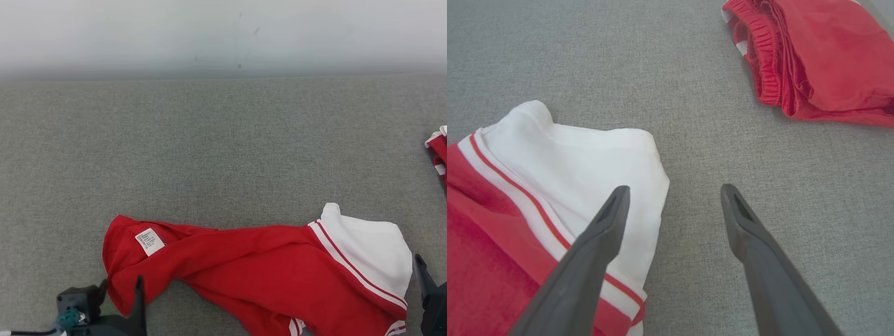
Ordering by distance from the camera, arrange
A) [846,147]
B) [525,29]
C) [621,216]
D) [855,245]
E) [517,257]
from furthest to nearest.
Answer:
[525,29]
[846,147]
[855,245]
[517,257]
[621,216]

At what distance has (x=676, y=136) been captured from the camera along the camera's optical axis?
0.615 ft

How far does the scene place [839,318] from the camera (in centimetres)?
13.6

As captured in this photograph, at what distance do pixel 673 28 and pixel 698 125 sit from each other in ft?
0.406

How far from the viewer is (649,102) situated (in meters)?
0.202

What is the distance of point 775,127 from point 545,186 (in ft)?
0.592

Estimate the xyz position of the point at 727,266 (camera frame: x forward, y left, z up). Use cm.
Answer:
(15.0, -3.9, -6.8)

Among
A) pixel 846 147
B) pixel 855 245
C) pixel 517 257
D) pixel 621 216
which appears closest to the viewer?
pixel 621 216

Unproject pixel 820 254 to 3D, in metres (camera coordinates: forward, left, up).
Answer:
(0.151, -0.107, -0.061)

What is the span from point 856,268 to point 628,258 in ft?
0.526

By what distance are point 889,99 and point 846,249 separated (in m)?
0.121

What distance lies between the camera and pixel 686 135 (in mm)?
188

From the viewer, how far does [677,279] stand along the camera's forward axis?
5.82 inches

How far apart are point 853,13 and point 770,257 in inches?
10.72

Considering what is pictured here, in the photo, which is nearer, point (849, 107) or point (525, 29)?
point (849, 107)

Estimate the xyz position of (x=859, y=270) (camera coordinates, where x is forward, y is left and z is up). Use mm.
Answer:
(147, -135, -73)

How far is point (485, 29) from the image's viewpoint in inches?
10.40

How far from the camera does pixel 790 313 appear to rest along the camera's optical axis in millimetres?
53

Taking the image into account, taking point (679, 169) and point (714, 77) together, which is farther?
point (714, 77)

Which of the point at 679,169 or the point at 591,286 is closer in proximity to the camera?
the point at 591,286

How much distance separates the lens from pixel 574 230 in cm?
14.6

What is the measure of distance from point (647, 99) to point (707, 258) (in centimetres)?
13.9

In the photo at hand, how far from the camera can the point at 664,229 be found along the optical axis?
16.0 centimetres
